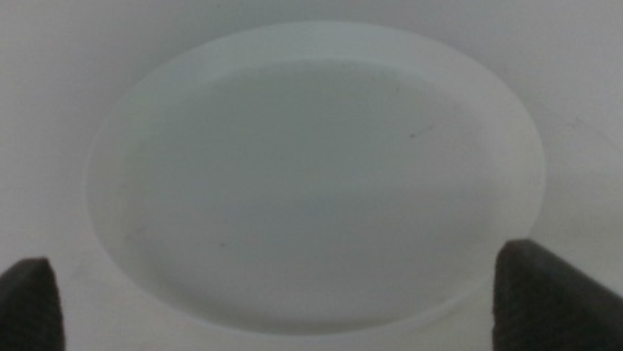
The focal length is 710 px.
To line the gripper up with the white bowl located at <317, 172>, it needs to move 2.1 centimetres to the right.
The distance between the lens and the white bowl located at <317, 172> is 30.7 centimetres.
